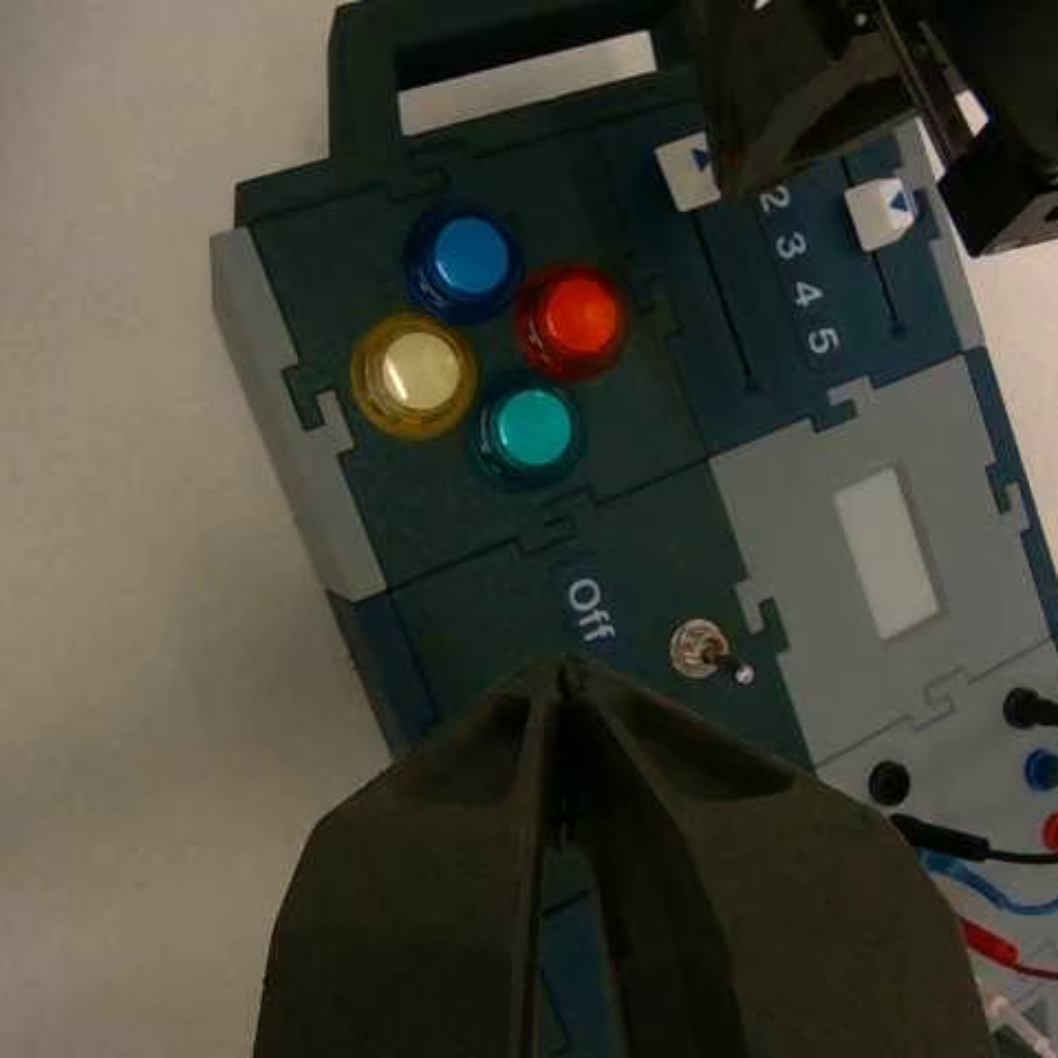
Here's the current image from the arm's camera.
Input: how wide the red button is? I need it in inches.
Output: Approximately 1.1 inches.
